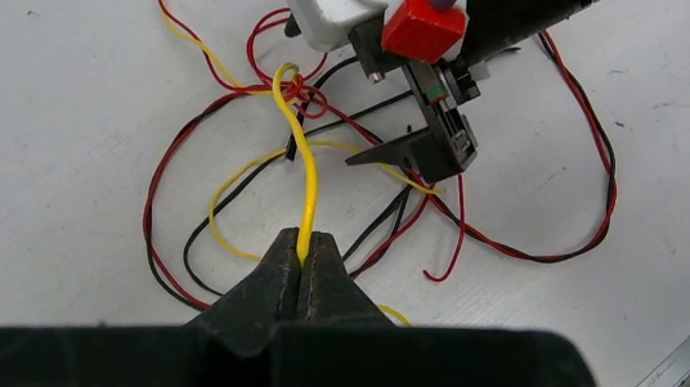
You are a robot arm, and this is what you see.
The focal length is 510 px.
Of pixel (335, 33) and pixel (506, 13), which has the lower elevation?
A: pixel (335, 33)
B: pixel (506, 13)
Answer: B: pixel (506, 13)
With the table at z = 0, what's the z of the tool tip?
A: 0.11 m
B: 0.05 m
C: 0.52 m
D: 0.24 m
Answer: D: 0.24 m
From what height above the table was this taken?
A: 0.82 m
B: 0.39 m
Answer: B: 0.39 m
